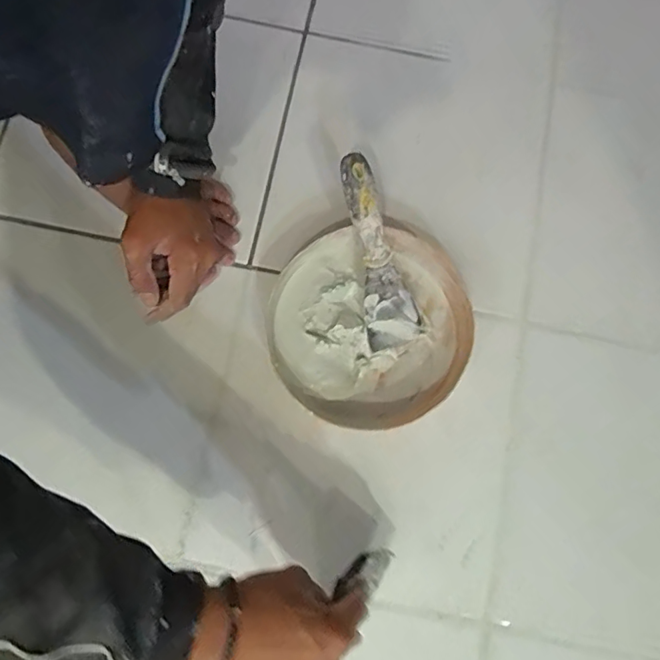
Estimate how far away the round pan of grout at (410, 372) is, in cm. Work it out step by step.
Opposite edges: (386, 216), (386, 429)
True size across the line of sight ≈ 21.6 cm
Size in pixels = 429 - 216 = 213 px
Focal length ≈ 490 px
Depth = focal length × true size / size in pixels = 490 × 21.6 / 213 = 49.7 cm
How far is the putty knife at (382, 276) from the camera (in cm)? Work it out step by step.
Opposite edges: (359, 152), (392, 348)
True size across the line of sight ≈ 19.5 cm
Size in pixels = √((392 - 359)² + (348 - 152)²) = 199 px
Depth = focal length × true size / size in pixels = 490 × 19.5 / 199 = 48.0 cm
